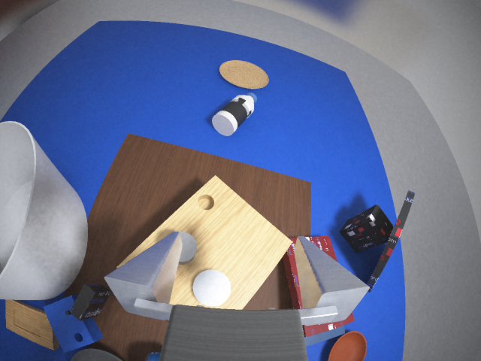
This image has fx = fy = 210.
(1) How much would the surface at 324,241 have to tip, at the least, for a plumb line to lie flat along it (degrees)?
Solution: 76
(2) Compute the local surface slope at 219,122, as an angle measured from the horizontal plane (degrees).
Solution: 90
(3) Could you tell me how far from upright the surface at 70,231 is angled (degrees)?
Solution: 1
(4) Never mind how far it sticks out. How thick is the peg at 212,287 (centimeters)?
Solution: 5
